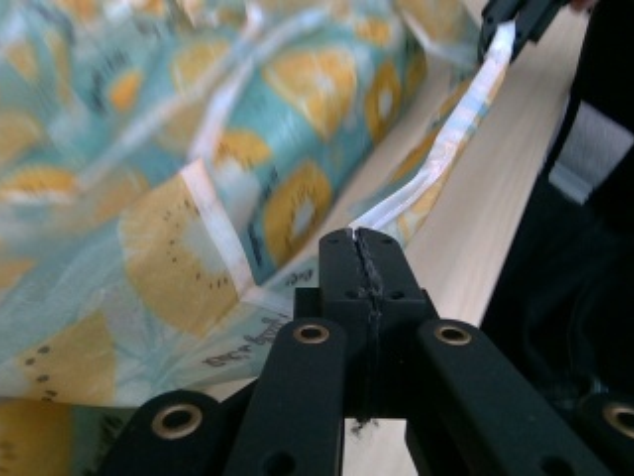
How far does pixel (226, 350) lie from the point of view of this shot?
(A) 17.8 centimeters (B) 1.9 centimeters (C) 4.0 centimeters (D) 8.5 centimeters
A
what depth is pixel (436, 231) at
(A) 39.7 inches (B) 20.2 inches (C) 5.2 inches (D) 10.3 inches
D
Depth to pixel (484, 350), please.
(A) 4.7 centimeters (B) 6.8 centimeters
B
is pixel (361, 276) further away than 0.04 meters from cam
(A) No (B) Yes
B
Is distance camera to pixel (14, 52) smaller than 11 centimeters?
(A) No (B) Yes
A
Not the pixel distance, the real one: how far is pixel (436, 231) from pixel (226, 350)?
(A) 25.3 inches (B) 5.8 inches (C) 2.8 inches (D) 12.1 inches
B
